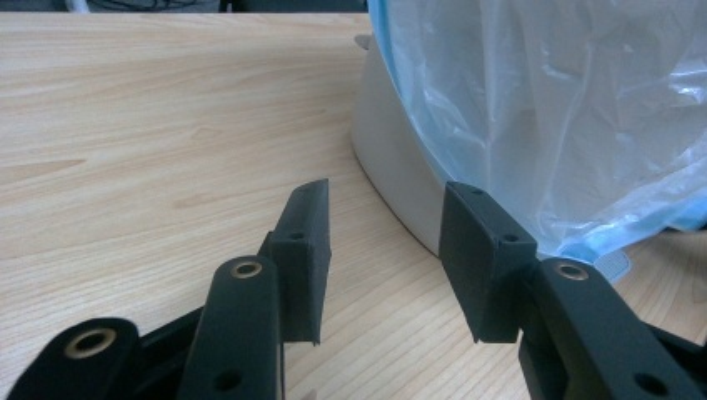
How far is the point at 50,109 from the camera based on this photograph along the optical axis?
23.3 centimetres

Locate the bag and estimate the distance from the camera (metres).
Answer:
[566,107], 0.129 metres

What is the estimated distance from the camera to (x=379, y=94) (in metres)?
0.223

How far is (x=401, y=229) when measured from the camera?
0.239 metres

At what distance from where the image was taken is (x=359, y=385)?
0.166 meters

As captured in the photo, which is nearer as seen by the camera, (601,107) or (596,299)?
(596,299)

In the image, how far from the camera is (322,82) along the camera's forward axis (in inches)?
13.45

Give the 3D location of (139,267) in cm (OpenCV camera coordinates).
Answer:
(-10.6, 3.3, 17.7)

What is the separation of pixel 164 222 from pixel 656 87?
0.728 ft

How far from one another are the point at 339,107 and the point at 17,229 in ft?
0.753

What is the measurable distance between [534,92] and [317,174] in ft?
0.504

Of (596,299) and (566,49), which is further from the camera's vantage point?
(566,49)

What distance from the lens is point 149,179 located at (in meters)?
0.215

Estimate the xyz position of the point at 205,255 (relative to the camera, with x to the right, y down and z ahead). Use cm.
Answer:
(-7.8, 2.9, 19.1)

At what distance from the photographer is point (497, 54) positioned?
0.138m

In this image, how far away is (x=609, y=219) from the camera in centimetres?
17.1

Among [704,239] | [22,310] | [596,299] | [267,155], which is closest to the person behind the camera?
[596,299]

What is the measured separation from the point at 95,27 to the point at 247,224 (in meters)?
0.249
